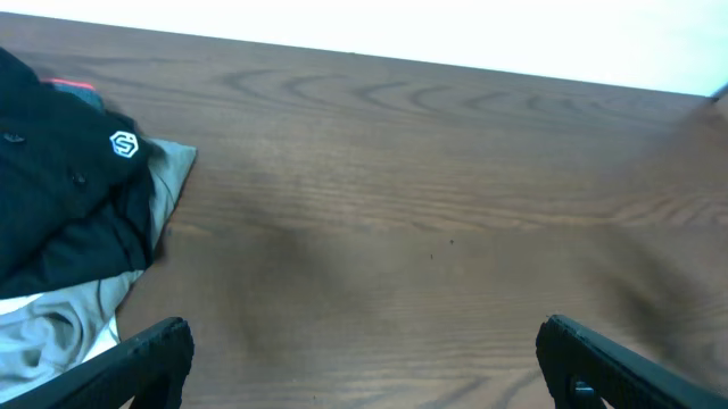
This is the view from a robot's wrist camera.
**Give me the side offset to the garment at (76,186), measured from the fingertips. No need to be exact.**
Probably 0.22 m left.

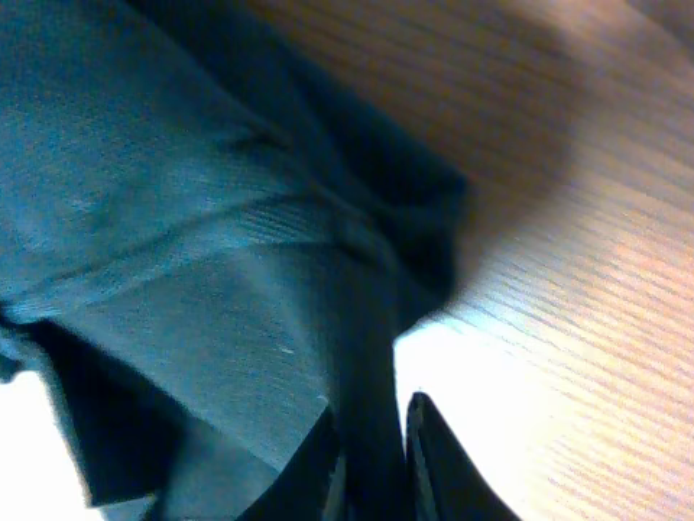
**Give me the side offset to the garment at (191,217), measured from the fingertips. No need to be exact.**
Probably 0.05 m left.

